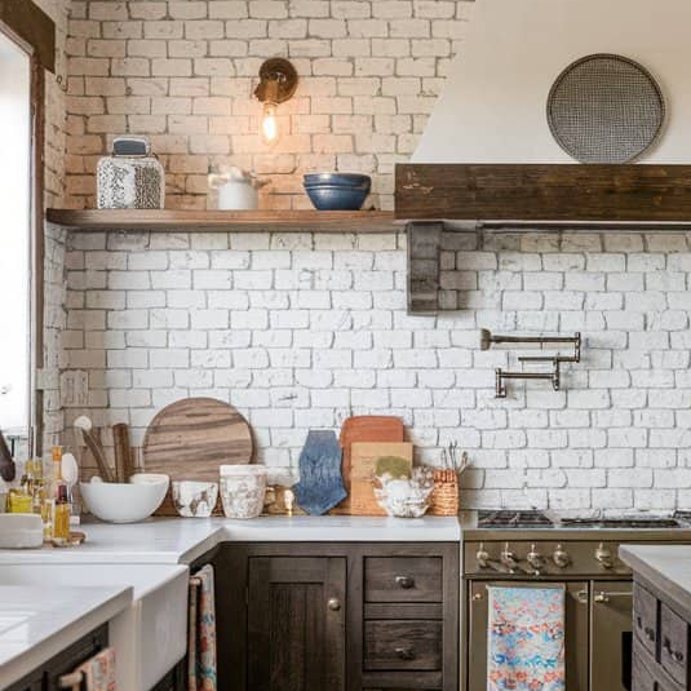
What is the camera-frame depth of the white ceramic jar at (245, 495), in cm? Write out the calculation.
Edge pixels: (242, 464), (242, 521)
Physical size across the view ≈ 23.0 cm
Apparent size = 521 − 464 = 57 px
Focal length ≈ 1360 px
Distance = focal length × physical size ÷ apparent size = 1360 × 23.0 ÷ 57 = 548.8 cm
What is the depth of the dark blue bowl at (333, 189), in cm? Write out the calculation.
Edge pixels: (304, 190), (371, 190)
Physical size across the view ≈ 26.9 cm
Apparent size = 371 − 304 = 67 px
Distance = focal length × physical size ÷ apparent size = 1360 × 26.9 ÷ 67 = 546.0 cm
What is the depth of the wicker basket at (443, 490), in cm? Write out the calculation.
Edge pixels: (445, 468), (445, 518)
Physical size across the view ≈ 20.7 cm
Apparent size = 518 − 468 = 50 px
Distance = focal length × physical size ÷ apparent size = 1360 × 20.7 ÷ 50 = 563.0 cm
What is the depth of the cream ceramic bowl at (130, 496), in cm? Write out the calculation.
Edge pixels: (80, 496), (169, 489)
Physical size across the view ≈ 34.6 cm
Apparent size = √((169 − 80)² + (496 − 489)²) = 89 px
Distance = focal length × physical size ÷ apparent size = 1360 × 34.6 ÷ 89 = 528.7 cm
